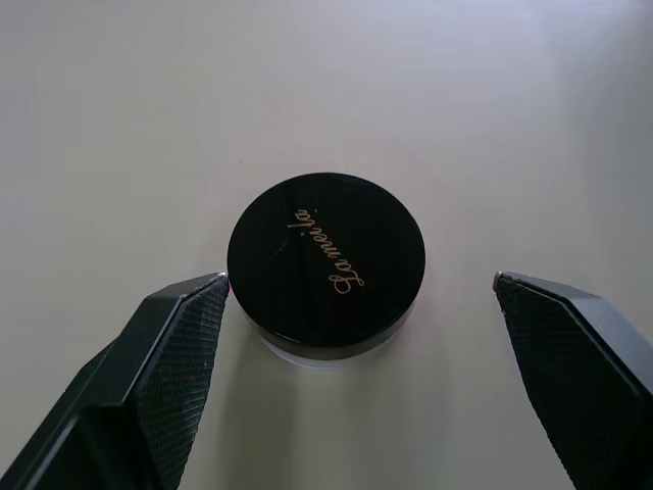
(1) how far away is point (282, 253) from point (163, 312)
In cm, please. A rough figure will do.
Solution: 4
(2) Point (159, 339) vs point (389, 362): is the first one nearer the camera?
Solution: Yes
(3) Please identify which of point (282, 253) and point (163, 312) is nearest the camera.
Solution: point (163, 312)
